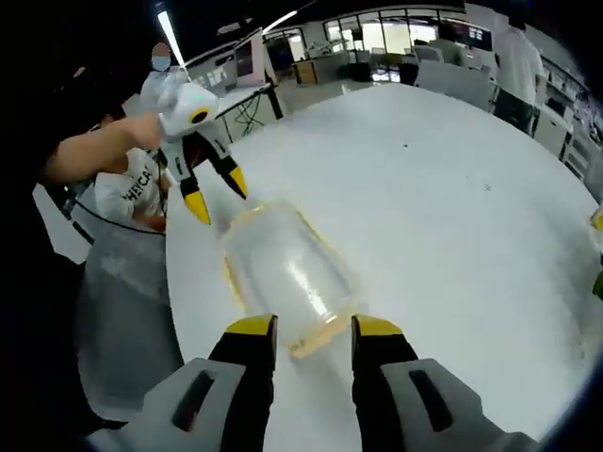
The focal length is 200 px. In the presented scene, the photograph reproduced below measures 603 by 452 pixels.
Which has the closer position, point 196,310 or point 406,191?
point 196,310

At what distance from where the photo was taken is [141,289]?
26.9cm

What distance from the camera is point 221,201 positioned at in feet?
1.394

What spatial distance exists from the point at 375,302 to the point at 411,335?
61 mm

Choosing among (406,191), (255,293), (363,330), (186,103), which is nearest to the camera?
(363,330)

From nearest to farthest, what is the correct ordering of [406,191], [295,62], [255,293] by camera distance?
[255,293], [406,191], [295,62]

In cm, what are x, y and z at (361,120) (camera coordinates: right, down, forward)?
(15.7, -32.9, 52.5)

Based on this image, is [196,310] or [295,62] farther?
[295,62]

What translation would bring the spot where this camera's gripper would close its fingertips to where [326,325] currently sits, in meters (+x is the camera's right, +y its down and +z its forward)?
(0.009, 0.057, 0.087)

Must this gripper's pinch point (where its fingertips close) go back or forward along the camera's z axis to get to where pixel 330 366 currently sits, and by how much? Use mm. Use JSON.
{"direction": "forward", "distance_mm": 55}

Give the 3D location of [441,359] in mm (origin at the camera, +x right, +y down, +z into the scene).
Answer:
(147, 145, 150)

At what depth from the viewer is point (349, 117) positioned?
556 mm

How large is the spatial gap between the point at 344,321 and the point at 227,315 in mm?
163

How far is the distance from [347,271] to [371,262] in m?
0.035

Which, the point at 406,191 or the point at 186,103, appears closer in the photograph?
the point at 186,103

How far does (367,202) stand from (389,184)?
0.063 meters

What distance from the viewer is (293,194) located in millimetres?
372

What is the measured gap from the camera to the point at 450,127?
0.418 metres

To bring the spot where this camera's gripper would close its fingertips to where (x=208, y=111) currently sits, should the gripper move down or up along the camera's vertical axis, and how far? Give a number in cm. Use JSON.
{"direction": "up", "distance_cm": 19.6}

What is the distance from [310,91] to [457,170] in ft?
13.723

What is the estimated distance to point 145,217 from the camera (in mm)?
631

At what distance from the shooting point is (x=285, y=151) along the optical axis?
0.495 m

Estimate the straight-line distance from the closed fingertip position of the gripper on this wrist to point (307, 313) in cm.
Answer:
11.3

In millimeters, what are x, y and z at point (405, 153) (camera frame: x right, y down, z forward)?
(208, -162, 374)

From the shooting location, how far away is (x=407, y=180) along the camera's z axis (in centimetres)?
32.6

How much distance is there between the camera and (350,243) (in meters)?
0.277

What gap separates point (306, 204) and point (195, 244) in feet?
0.782
